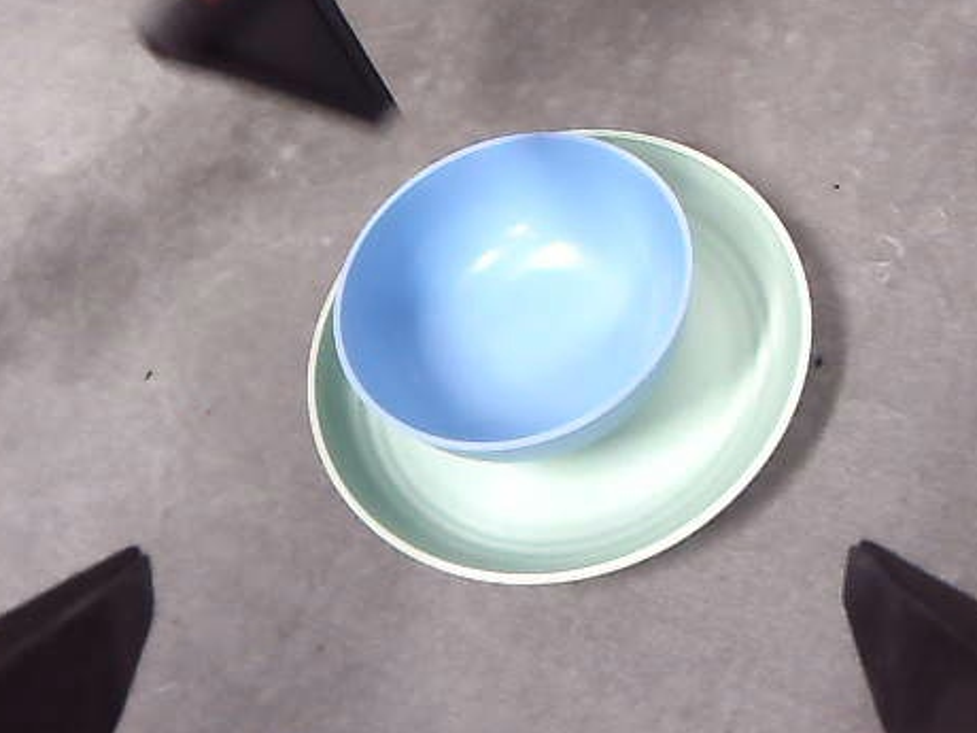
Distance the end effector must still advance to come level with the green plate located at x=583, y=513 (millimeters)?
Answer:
Depth-wise, along the approach, the green plate located at x=583, y=513 lies in front of the fingers by 206 mm.
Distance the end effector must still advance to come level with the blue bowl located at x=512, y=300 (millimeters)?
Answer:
Depth-wise, along the approach, the blue bowl located at x=512, y=300 lies in front of the fingers by 288 mm.
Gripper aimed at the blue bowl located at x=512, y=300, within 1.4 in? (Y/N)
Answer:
N
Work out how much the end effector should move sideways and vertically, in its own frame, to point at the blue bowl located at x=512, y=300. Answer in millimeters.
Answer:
To center the blue bowl located at x=512, y=300 on the tool axis, the gripper moves 6 mm to the right and 59 mm down.
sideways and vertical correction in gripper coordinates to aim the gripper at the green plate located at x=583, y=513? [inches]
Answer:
To line the gripper up with the green plate located at x=583, y=513 in its own frame, it should move 1.2 in to the right and 4.6 in down.
